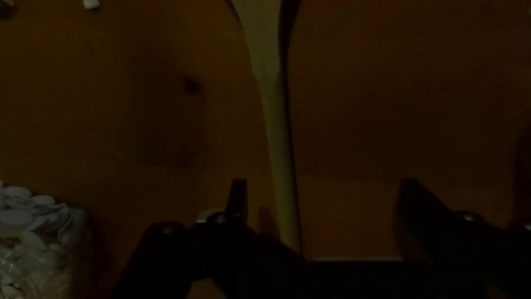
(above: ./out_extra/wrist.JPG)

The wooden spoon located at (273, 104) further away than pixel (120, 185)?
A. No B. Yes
A

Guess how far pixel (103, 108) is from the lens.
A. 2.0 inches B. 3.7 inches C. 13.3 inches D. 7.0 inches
D

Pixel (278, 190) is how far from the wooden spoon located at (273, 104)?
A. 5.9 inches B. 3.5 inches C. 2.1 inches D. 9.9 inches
C

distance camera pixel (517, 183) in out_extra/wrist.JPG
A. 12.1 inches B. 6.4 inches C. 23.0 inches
B

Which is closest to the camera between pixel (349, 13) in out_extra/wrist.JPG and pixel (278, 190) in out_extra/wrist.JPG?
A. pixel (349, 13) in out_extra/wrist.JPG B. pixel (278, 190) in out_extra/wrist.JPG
A

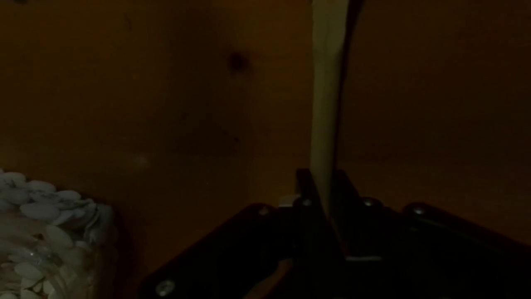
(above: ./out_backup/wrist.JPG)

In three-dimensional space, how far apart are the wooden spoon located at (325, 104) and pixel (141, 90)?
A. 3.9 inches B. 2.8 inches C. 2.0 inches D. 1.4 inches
A

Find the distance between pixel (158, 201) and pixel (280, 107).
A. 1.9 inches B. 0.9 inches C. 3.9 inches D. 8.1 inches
C

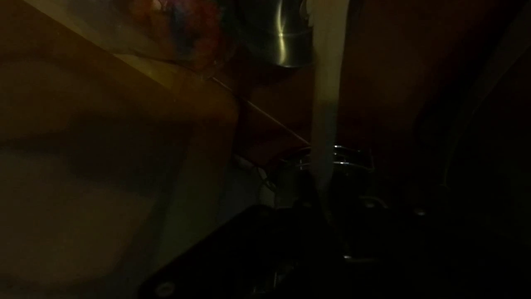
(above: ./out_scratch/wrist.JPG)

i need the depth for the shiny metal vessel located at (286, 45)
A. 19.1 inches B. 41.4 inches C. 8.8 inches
C

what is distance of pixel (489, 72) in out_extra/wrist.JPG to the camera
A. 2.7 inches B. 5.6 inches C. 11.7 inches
B

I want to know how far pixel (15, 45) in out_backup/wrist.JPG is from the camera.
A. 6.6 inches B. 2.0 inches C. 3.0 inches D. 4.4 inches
A

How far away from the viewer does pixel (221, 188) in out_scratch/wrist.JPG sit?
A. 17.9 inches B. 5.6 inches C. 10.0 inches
C

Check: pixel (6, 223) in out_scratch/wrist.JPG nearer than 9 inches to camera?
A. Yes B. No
A

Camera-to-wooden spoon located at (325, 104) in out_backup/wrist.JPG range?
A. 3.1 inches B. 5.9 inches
B

